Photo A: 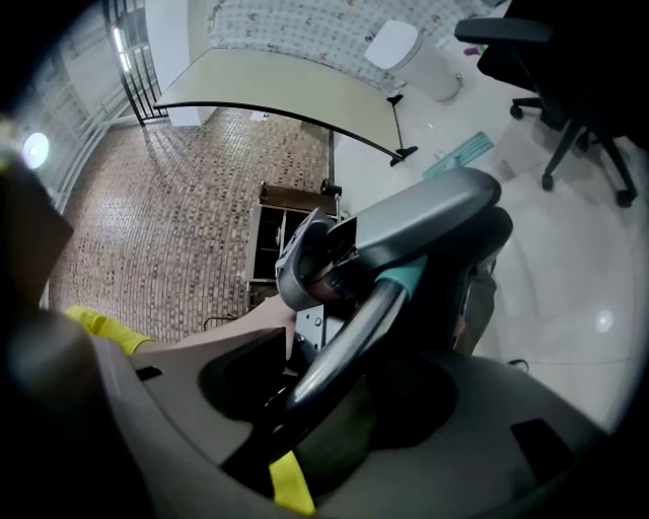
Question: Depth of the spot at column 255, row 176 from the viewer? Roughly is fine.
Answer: 1.9 metres

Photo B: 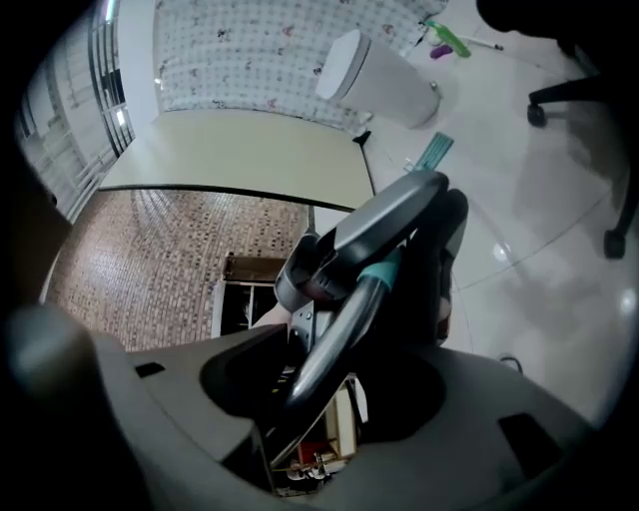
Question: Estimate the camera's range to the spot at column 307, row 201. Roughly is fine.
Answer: 0.7 metres

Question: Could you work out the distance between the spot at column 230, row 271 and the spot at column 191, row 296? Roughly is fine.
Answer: 0.8 metres

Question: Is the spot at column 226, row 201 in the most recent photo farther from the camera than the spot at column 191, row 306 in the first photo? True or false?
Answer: true

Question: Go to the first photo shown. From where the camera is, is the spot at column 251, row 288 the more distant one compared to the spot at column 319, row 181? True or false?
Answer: false

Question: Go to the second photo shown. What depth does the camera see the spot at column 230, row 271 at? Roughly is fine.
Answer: 1.2 metres

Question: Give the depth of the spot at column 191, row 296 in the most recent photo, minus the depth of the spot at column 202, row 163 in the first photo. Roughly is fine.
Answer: -0.2 metres

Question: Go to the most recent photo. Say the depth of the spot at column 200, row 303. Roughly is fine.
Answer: 1.4 metres

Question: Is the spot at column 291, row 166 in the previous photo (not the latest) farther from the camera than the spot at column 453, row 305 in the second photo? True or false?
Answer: true

